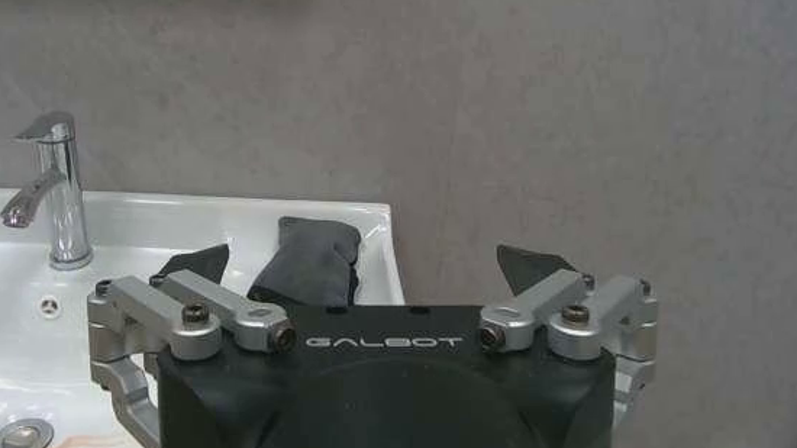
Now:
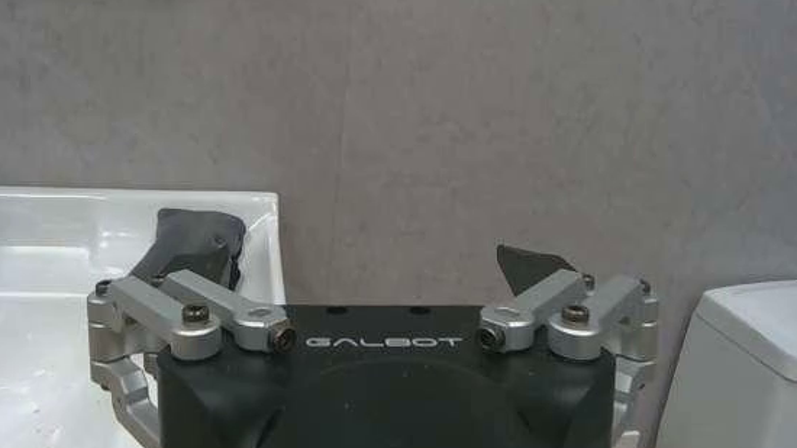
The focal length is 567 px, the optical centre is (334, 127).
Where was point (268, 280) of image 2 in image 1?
[387, 287]
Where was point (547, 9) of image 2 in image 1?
[664, 20]
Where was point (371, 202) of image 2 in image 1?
[481, 214]
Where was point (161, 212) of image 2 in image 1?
[282, 220]
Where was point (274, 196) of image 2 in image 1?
[387, 207]
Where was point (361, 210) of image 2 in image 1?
[471, 222]
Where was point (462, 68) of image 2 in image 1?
[575, 82]
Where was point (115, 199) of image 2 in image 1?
[240, 207]
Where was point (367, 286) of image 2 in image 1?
[476, 297]
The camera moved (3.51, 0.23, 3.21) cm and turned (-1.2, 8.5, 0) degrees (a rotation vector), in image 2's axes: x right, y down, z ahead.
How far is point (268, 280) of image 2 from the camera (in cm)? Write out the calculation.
Match in image 1: (387, 287)
Lens distortion: small
Without the rotation = (387, 287) rotated by (1.2, -8.5, 0) degrees = (303, 274)
Shift in x = 303 − 268 = 35 px
Pixels from centre = 303 − 334 = -31 px
Depth = (focal length × move right − pixels from centre × move ahead) / shift = (567 × 3.51 − (-31) × 3.21) / 35 = (1990.17 − (-99.51)) / 35 = 2089.68 / 35 = 59.7 cm
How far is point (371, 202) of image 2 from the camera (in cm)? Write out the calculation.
Match in image 1: (481, 214)
Lens distortion: small
Without the rotation = (481, 214) rotated by (1.2, -8.5, 0) degrees = (394, 200)
Shift in x = 394 − 371 = 23 px
Pixels from centre = 394 − 334 = 60 px
Depth = (focal length × move right − pixels from centre × move ahead) / shift = (567 × 3.51 − 60 × 3.21) / 23 = (1990.17 − 192.6) / 23 = 1797.57 / 23 = 78.2 cm
